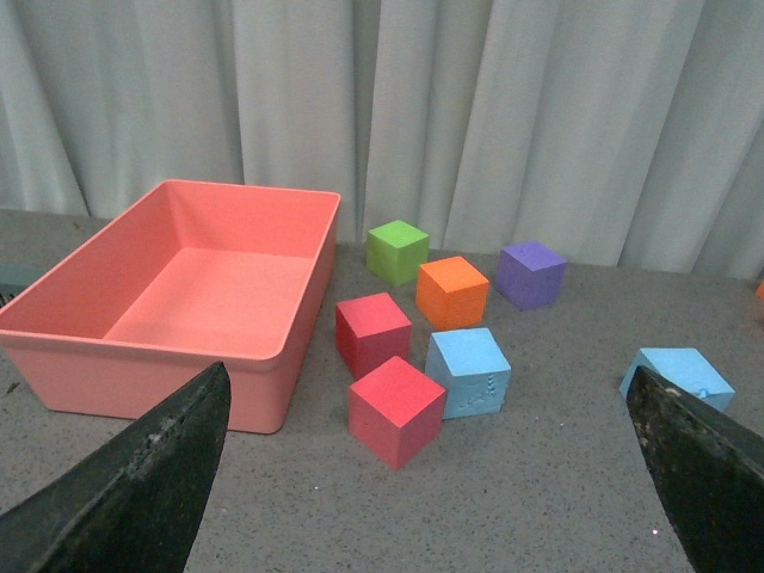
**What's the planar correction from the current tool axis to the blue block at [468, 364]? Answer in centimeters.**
To line the gripper up with the blue block at [468, 364] in its own frame, it should move 7.1 cm right and 20.2 cm down.

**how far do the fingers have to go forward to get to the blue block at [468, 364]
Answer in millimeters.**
The blue block at [468, 364] is 264 mm ahead.

